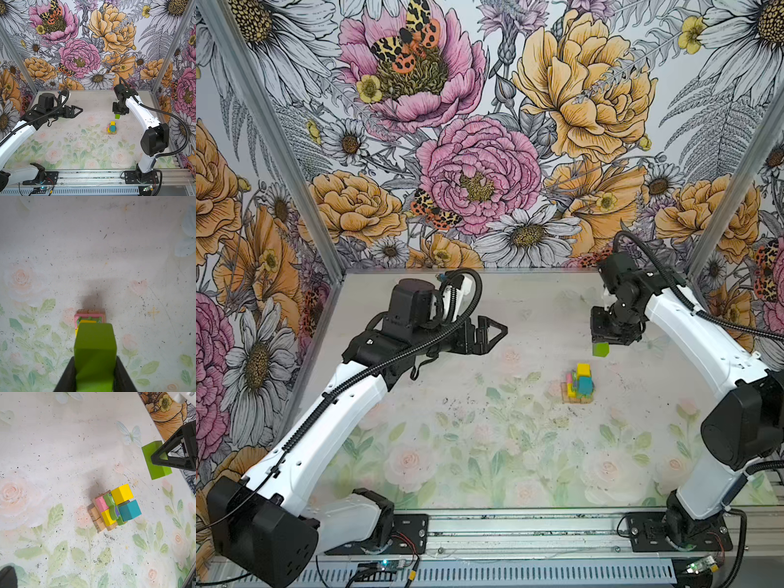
The wood block tower at (116,506) farther than the lime-green bar at (158,472) by?
a) 6.3 centimeters
b) 11.8 centimeters
c) 3.3 centimeters
a
the depth at point (73,486)?
a) 80.0 centimeters
b) 43.1 centimeters
b
How far would I have to move to get from the lime-green bar at (158,472) to point (2,527) in a straight line?
a) 41.2 centimeters
b) 59.9 centimeters
c) 28.4 centimeters
c
